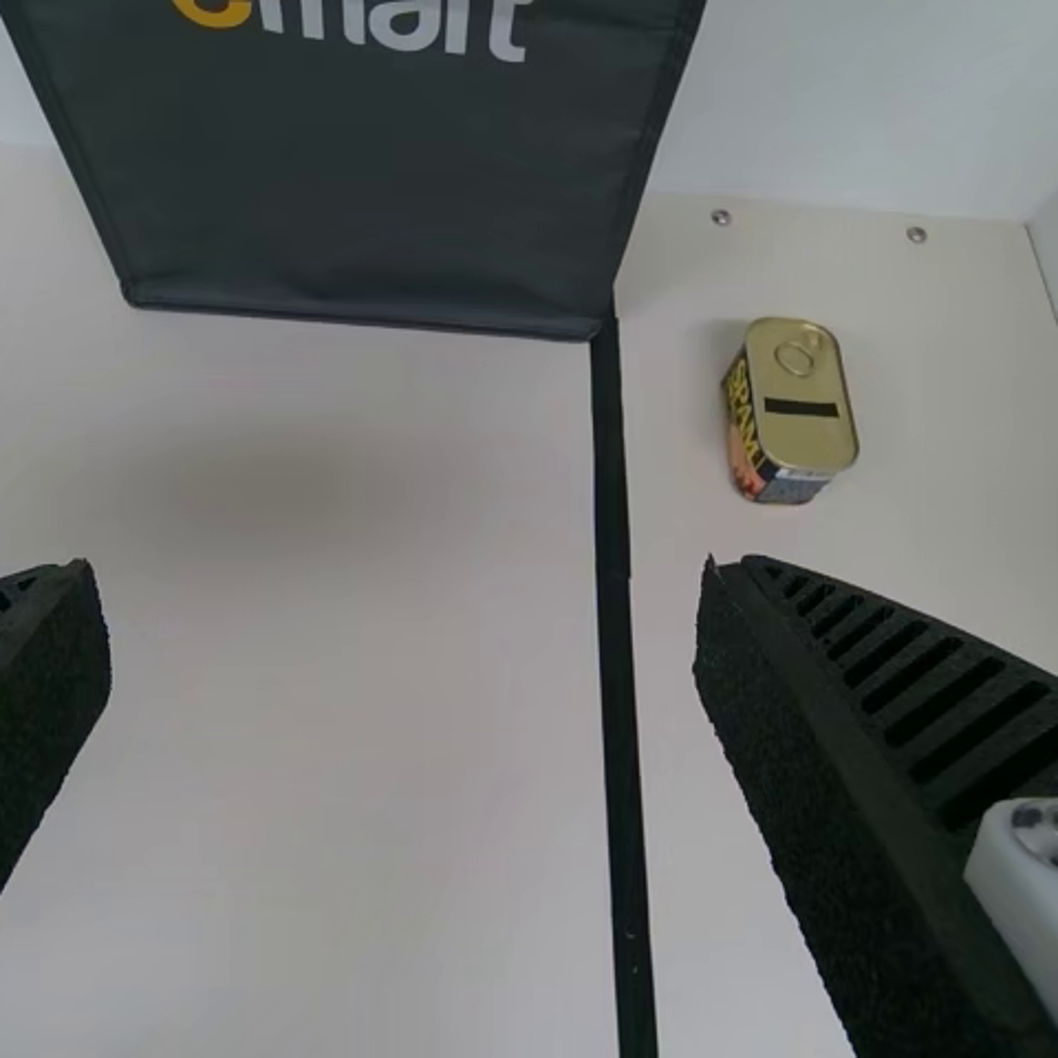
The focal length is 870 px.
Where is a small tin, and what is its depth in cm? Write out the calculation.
Location: (794, 439)
Edges: (783, 321), (798, 503)
Span in the image = sqrt((798 - 783)^2 + (503 - 321)^2) = 183 px
Actual span ≈ 10.6 cm
Distance from the camera = focal length * actual span / span in the image = 870 * 10.6 / 183 = 50.4 cm
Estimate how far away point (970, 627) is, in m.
0.476
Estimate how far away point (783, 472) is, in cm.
46.3
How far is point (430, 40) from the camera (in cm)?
36.8
